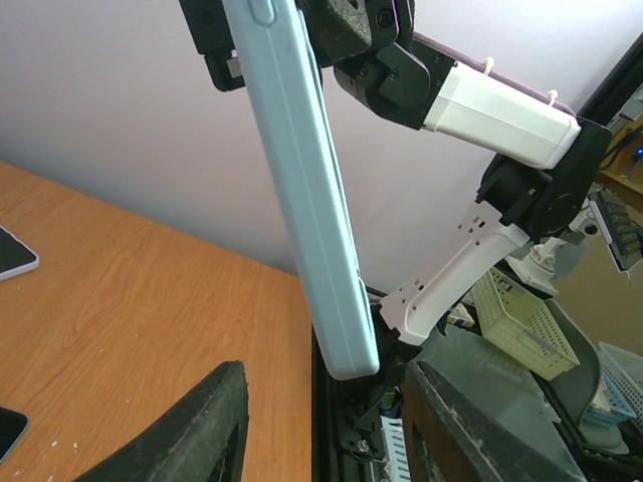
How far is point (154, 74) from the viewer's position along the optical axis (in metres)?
0.657

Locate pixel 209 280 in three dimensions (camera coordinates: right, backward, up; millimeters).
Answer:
(-183, -662, -65)

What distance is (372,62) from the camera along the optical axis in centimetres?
26.4

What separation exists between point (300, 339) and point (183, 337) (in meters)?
0.192

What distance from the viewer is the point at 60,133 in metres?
0.698

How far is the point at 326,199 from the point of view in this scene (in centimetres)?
7.7

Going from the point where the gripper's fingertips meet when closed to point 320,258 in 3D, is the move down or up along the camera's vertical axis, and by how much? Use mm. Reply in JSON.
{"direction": "up", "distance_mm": 31}

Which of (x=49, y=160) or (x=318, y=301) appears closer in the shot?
(x=318, y=301)

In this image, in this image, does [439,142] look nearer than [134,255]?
No

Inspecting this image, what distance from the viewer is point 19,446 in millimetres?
354

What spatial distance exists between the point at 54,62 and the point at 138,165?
20.3 cm

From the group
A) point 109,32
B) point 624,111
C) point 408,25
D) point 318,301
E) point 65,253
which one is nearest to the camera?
point 318,301

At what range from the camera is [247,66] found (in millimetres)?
68

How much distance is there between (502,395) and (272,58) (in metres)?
0.871

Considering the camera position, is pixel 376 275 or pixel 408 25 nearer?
pixel 408 25

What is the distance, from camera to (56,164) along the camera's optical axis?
72.4 cm

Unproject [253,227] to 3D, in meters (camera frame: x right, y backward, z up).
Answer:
(-0.131, -0.798, 0.030)

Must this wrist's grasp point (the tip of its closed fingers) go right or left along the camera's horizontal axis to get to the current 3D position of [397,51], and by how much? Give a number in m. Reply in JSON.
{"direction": "right", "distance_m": 0.052}

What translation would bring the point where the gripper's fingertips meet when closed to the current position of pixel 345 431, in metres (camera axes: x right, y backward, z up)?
(0.034, -0.428, -0.218)

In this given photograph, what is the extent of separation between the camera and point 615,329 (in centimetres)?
217.5

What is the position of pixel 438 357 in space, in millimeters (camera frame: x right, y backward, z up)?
(239, -778, -230)

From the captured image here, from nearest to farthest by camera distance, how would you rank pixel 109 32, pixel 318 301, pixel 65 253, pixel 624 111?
1. pixel 318 301
2. pixel 65 253
3. pixel 109 32
4. pixel 624 111

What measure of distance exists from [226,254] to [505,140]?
1.750 ft

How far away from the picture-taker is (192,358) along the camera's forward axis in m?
0.517

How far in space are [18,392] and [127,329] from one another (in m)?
0.133

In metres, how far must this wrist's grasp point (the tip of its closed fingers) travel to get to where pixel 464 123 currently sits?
0.289

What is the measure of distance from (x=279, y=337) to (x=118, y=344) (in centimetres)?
23.7
